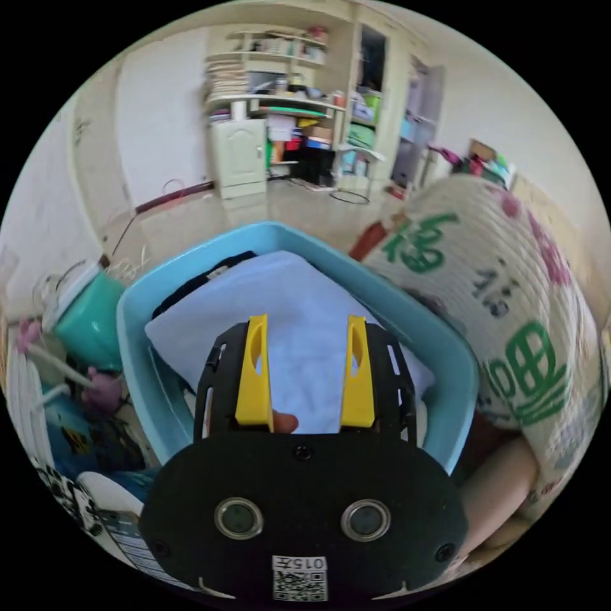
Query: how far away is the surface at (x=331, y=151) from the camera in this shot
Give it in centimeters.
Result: roughly 219.6 cm
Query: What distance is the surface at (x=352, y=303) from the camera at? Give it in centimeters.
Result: roughly 48.9 cm
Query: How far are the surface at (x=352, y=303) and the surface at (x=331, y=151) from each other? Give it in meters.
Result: roughly 3.118 m
